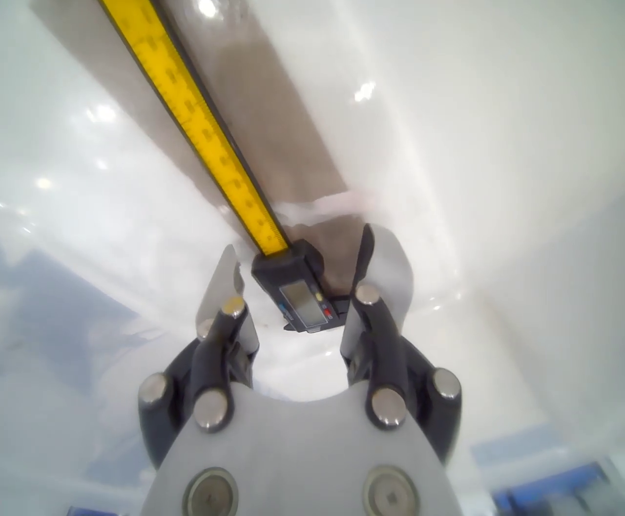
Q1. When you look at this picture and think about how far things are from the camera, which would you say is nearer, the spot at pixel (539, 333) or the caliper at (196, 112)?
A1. The caliper at (196, 112).

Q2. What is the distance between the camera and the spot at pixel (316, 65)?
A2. 7.6 centimeters.

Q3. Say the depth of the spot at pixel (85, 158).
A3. 8.9 centimeters.

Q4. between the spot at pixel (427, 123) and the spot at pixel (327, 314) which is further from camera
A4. The spot at pixel (327, 314).

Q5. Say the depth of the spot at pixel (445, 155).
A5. 9.8 centimeters.

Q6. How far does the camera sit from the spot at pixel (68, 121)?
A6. 8.0 centimeters.

